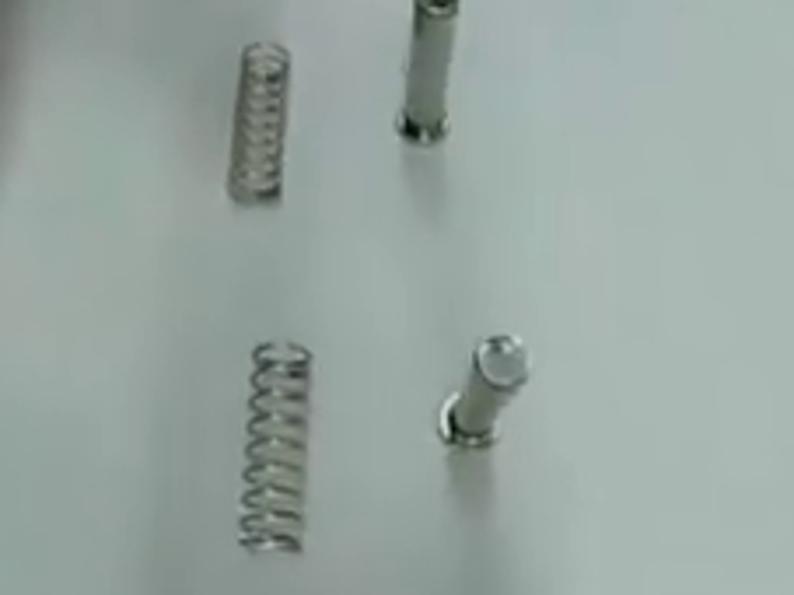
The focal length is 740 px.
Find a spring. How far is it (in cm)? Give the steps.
Position in the image: (274, 502)
Edge pixels: (271, 551), (278, 345)
Size in the image = sqrt((278 - 271)^2 + (551 - 345)^2) = 206 px
Real size: about 5.5 cm
Depth = focal length * real size / size in the image = 740 * 5.5 / 206 = 19.8 cm
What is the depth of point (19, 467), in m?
0.185
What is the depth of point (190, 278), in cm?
20.6
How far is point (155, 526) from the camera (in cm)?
18.1
